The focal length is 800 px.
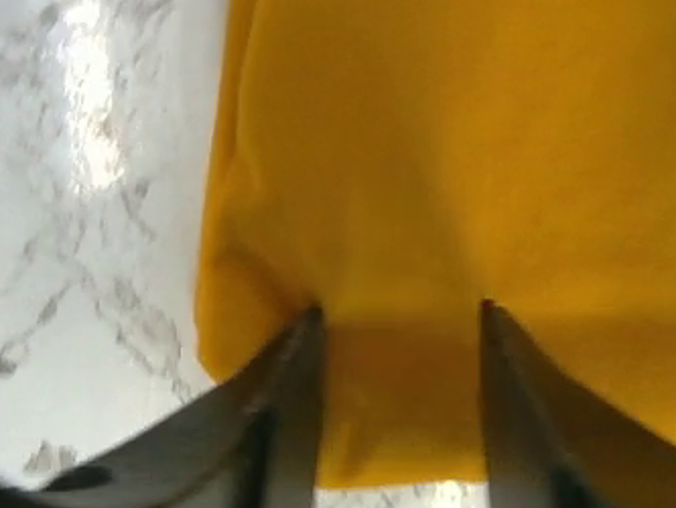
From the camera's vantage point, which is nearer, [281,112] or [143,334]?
[281,112]

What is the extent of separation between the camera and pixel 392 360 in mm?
158

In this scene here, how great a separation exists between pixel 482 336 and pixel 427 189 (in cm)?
3.1

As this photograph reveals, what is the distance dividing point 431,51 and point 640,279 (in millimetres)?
62

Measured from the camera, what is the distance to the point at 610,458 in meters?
0.08

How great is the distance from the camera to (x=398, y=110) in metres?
0.14

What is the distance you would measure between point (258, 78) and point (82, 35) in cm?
3.0

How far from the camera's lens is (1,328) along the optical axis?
0.523ft

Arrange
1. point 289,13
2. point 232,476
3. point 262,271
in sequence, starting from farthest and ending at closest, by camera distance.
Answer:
point 262,271
point 289,13
point 232,476

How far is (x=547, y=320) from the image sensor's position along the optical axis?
6.14 inches

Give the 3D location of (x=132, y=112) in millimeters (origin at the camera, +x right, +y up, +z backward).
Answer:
(-36, 25, -142)

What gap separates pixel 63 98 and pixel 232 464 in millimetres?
84

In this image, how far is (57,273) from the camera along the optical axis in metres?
0.15

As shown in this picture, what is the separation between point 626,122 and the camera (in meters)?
0.14

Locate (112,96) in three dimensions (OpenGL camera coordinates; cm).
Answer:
(-3.9, 2.7, -14.1)

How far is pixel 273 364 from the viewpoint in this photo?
4.52 inches

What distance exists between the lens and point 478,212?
14.5 centimetres

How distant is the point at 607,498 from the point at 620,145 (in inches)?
3.54

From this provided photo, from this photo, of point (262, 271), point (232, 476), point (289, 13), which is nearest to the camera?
point (232, 476)

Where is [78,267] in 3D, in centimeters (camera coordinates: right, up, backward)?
(-4.9, -0.2, -15.5)

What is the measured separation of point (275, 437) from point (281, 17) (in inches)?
2.73

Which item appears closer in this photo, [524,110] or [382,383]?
[524,110]

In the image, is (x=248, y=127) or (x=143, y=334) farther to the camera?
(x=143, y=334)
